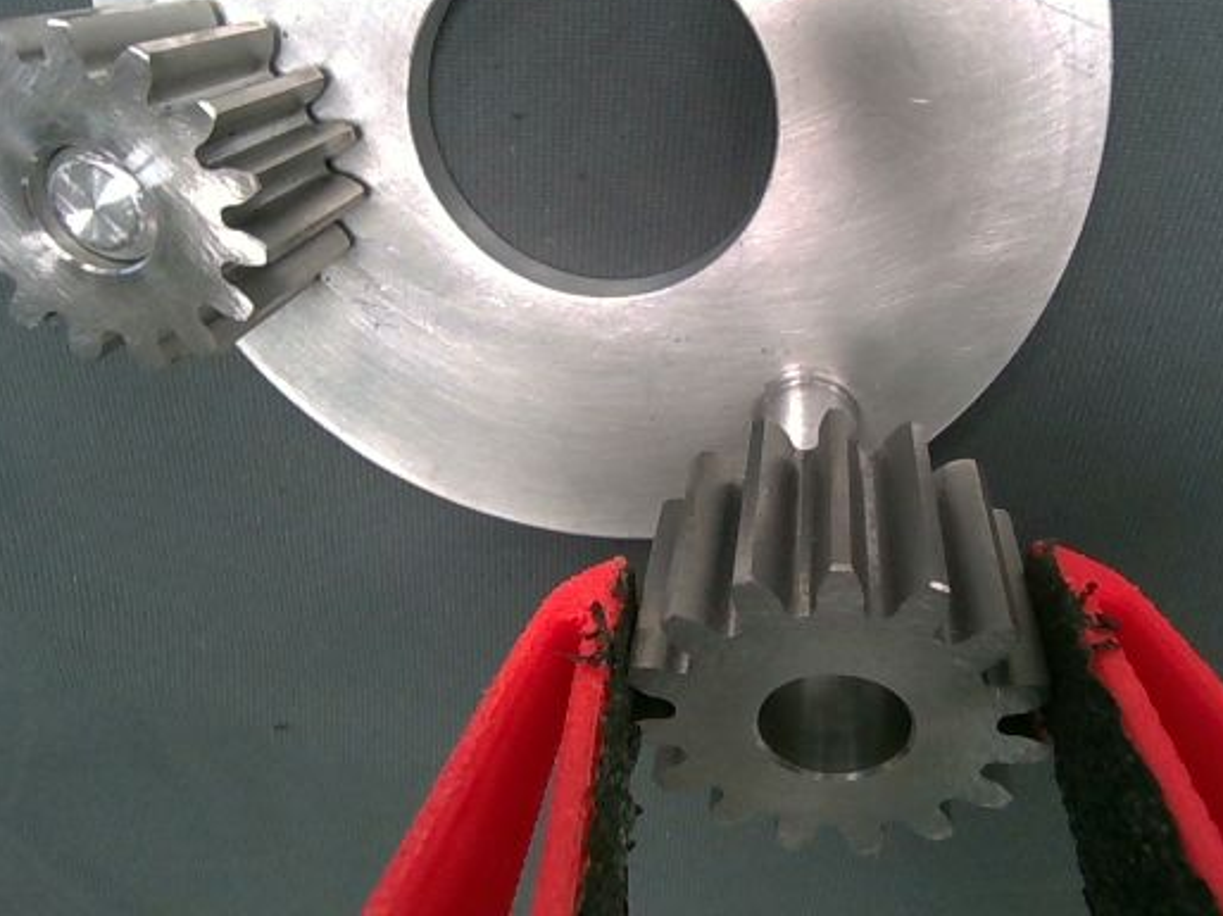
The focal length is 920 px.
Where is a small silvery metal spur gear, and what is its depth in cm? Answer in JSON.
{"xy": [831, 660], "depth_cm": 8.3}
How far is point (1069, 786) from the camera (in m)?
0.083
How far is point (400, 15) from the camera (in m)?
0.114
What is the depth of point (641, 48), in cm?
11.8
